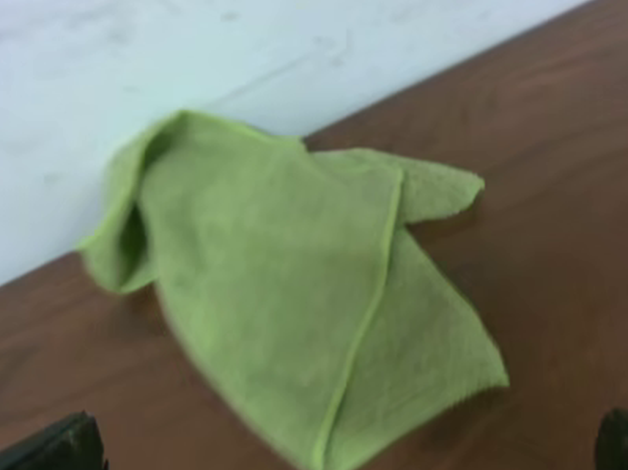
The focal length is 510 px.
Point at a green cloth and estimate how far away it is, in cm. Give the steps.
Location: (337, 343)
Opposite edges: (84, 259), (495, 347)
Apparent span = √((495 - 84)² + (347 - 259)²) = 420 px
Actual span ≈ 22.8 cm
Depth = focal length × actual span / apparent span = 510 × 22.8 / 420 = 27.7 cm
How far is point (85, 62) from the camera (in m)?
0.286
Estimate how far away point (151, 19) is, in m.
0.287
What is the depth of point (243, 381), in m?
0.254
